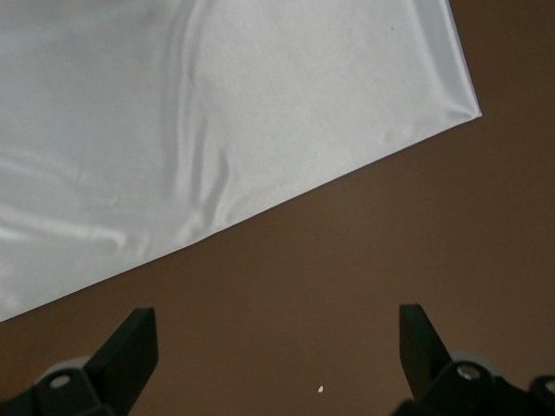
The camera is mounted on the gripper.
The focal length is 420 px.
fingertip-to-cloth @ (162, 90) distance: 386 mm
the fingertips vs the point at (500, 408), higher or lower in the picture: higher
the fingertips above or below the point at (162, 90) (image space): below
